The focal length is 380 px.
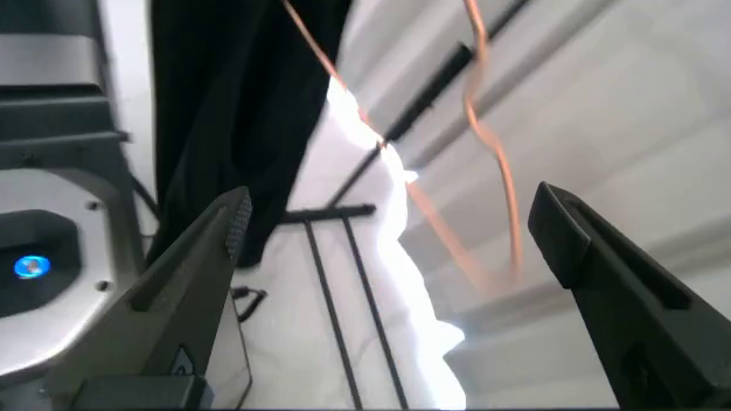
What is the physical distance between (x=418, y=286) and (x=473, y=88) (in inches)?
26.47

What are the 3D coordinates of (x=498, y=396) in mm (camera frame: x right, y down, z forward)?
(392, 566, 1114)

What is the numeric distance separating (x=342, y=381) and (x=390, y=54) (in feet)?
3.774

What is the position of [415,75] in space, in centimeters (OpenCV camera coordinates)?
(17.8, -47.2, 136.3)

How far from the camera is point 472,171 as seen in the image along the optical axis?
1185 mm

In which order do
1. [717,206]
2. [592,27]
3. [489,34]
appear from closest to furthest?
1. [717,206]
2. [592,27]
3. [489,34]

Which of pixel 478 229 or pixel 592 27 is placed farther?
pixel 478 229

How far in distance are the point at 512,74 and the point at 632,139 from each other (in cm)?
38.5

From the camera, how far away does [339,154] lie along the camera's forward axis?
4.475 ft

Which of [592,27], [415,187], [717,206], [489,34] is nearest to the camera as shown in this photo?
[717,206]

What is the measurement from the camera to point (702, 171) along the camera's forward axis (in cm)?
72.2

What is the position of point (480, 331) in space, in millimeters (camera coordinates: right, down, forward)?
(355, 389, 1170)

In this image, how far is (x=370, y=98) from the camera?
5.075 ft

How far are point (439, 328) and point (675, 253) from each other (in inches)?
27.25

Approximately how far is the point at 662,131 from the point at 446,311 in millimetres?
786

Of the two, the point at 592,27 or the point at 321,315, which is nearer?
the point at 592,27

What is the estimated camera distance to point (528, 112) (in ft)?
3.358

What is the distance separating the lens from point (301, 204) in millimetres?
1222

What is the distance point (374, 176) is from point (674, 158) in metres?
0.876

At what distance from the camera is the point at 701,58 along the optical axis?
2.354 feet

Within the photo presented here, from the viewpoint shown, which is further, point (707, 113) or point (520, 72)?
point (520, 72)

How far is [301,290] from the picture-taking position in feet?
3.655

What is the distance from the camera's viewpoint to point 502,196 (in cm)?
107.8
